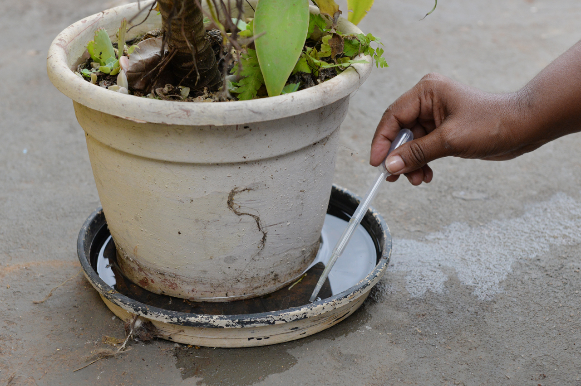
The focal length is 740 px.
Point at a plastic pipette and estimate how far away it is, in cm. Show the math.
Pixel: (361, 210)
Edge pixels: (310, 301), (406, 128)
Size in pixels = √((406 − 310)² + (301 − 128)²) = 198 px
Real size ≈ 14.5 cm
Distance = focal length × real size / size in pixels = 740 × 14.5 / 198 = 54.2 cm
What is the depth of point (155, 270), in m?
0.525
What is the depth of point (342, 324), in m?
0.543
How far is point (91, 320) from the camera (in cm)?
53.8
